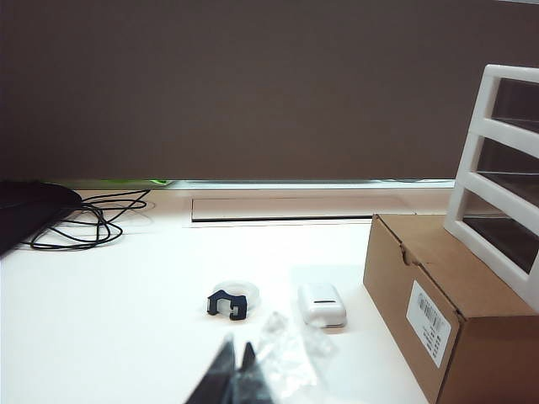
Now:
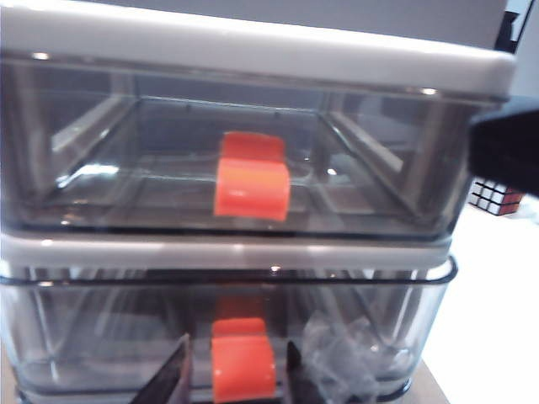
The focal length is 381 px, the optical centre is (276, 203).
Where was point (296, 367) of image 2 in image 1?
on the gripper
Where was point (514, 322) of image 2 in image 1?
out of view
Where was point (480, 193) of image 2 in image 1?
out of view
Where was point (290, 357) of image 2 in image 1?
on the gripper
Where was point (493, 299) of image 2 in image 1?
out of view
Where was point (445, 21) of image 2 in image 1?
out of view
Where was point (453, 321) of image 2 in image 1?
out of view
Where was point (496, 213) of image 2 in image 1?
out of view
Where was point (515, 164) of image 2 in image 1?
out of view
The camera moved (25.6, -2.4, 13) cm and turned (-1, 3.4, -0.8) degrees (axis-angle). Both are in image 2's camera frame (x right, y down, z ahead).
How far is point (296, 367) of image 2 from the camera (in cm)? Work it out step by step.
Match in image 1: it moves with the camera, so can't triangulate
Estimated depth ≈ 8.5 cm
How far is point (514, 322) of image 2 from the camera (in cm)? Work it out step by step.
Match in image 1: out of view, so can't triangulate
Estimated depth ≈ 40.8 cm
